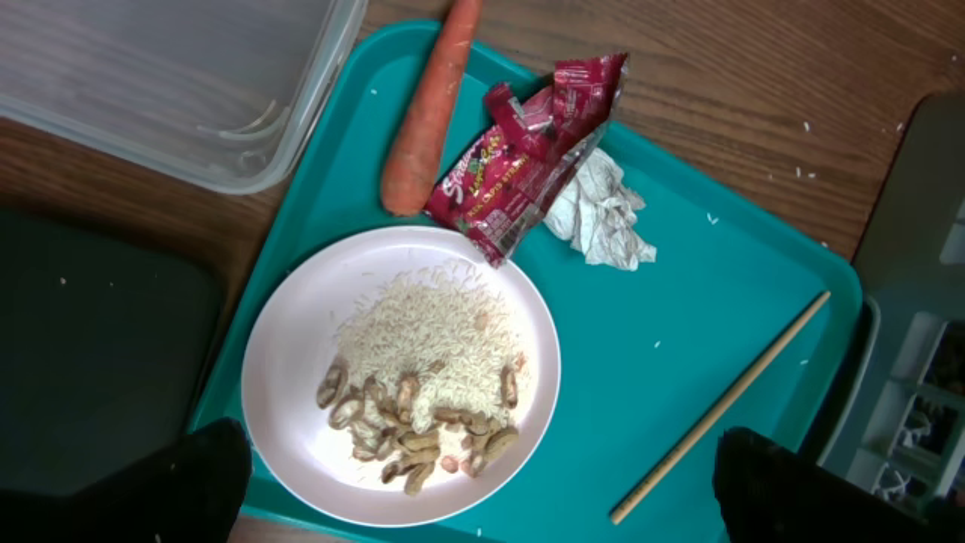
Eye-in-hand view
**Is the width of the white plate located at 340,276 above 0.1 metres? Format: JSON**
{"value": true}

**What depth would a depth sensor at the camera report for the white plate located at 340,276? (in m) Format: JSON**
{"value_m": 0.280}

